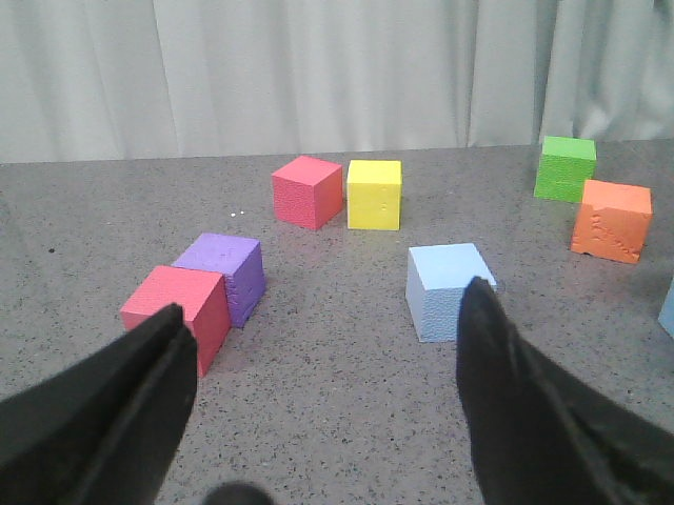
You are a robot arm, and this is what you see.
(1) Distance of point 194,443 from the lens?
[1] 60.3 cm [2] 36.7 cm
Solution: [2] 36.7 cm
(2) depth from camera for point 355,119
[1] 119.6 cm [2] 78.0 cm
Solution: [2] 78.0 cm
(3) What distance is point 87,166 from the camera at?
[1] 241.6 cm [2] 77.4 cm [3] 43.8 cm [4] 136.8 cm
Solution: [2] 77.4 cm
